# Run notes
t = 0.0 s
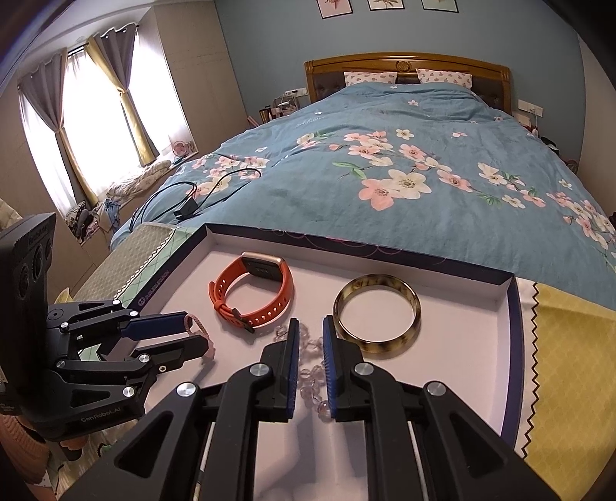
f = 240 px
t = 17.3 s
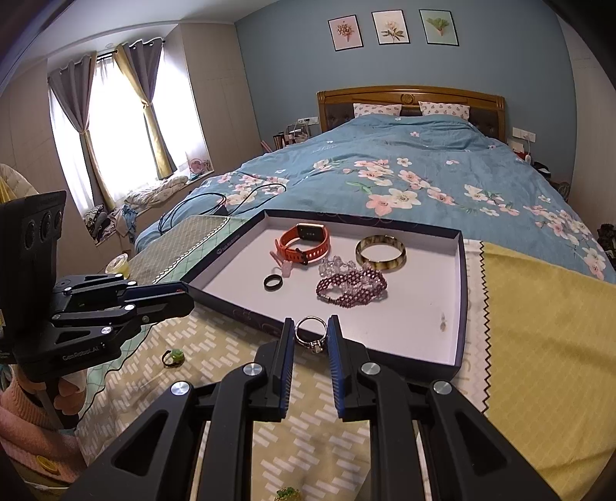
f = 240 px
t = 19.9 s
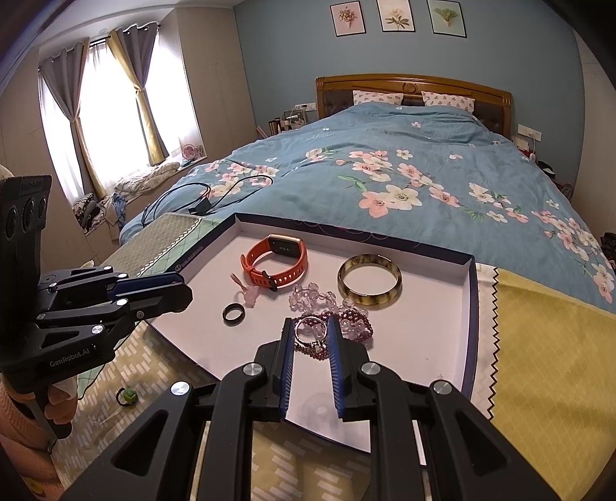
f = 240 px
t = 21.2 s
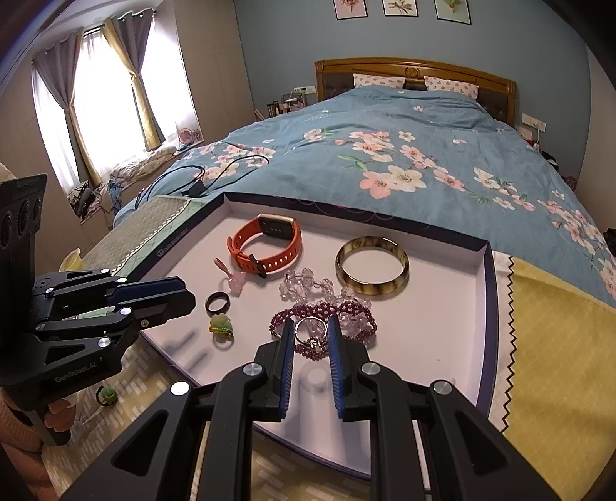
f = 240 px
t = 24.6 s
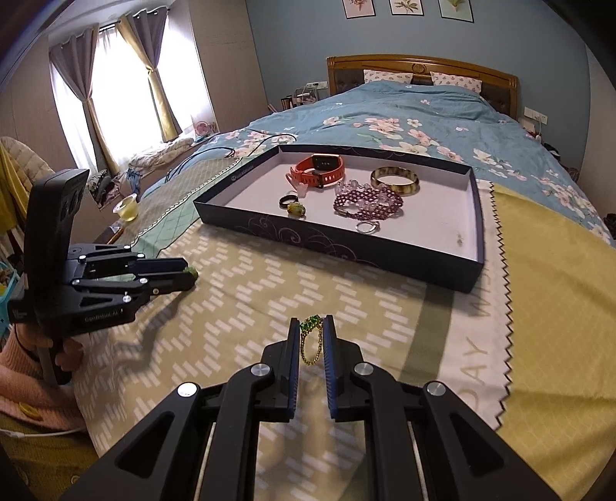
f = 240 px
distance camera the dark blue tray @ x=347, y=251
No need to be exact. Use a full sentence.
From the viewpoint of this photo, the dark blue tray @ x=347, y=251 is 7 inches away.

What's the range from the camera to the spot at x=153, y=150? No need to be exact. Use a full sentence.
The spot at x=153, y=150 appears at a camera distance of 69 inches.

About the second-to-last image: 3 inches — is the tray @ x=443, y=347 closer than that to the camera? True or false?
false

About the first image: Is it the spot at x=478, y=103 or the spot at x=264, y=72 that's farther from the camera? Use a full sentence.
Comparing the spot at x=264, y=72 and the spot at x=478, y=103, the more distant object is the spot at x=264, y=72.

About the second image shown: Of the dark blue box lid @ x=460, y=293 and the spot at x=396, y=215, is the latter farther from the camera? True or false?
true

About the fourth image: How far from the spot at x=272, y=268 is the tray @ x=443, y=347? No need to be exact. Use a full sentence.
The Euclidean distance from the tray @ x=443, y=347 to the spot at x=272, y=268 measures 6 inches.

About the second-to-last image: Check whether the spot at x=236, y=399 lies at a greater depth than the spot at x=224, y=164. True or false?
false

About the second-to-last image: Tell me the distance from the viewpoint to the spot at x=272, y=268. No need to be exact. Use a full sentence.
Measured from the camera, the spot at x=272, y=268 is 8 inches away.

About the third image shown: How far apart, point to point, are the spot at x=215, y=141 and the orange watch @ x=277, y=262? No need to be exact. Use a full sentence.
Measured point to point, the spot at x=215, y=141 and the orange watch @ x=277, y=262 are 98 inches apart.

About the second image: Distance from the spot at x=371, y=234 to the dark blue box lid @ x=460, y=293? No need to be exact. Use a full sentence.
The dark blue box lid @ x=460, y=293 and the spot at x=371, y=234 sit about 6 inches from each other.

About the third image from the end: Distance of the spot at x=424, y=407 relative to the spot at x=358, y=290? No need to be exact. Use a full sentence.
In the real scene, the spot at x=358, y=290 and the spot at x=424, y=407 are separated by 6 inches, point to point.

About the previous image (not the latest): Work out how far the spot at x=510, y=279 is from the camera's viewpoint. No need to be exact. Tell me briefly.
The spot at x=510, y=279 sits 6 inches from the camera.

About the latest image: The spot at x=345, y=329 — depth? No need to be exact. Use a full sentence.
The camera sees the spot at x=345, y=329 at a depth of 6 inches.

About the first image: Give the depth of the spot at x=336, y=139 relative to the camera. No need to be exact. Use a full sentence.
The estimated depth of the spot at x=336, y=139 from the camera is 22 inches.

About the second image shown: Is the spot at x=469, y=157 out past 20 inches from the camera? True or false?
true

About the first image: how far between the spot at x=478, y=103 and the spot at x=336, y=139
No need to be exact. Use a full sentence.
The spot at x=478, y=103 and the spot at x=336, y=139 sit about 51 inches from each other.

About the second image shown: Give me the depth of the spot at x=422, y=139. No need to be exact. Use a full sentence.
The distance between the camera and the spot at x=422, y=139 comes out to 49 inches.

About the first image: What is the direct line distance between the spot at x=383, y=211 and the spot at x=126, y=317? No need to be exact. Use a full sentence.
Going straight from the spot at x=383, y=211 to the spot at x=126, y=317 covers 14 inches.

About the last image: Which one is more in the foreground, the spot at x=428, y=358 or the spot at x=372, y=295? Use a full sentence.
Of the spot at x=428, y=358 and the spot at x=372, y=295, nearest the camera position is the spot at x=428, y=358.

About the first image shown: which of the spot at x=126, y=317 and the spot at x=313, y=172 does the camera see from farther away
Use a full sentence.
Of the spot at x=126, y=317 and the spot at x=313, y=172, the one farther from the camera is the spot at x=313, y=172.

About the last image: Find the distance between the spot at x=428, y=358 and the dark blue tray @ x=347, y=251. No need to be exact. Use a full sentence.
The spot at x=428, y=358 and the dark blue tray @ x=347, y=251 are 4 inches apart.

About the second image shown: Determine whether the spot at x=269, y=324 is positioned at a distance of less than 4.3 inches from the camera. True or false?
false

